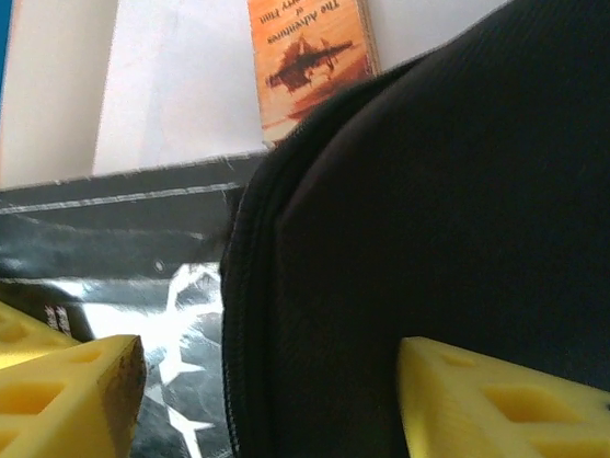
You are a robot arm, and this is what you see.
If a waterline drawn on the image rose steadily from its bottom edge, which of the zipper lip @ column 279, row 173 or the orange book @ column 308, row 12 would it reach first?
=> The zipper lip
Suppose the lens is sharp at the distance of the zipper lip @ column 279, row 173. Is the orange book @ column 308, row 12 blurry from being in front of the focus or behind the focus?
=> Behind the focus
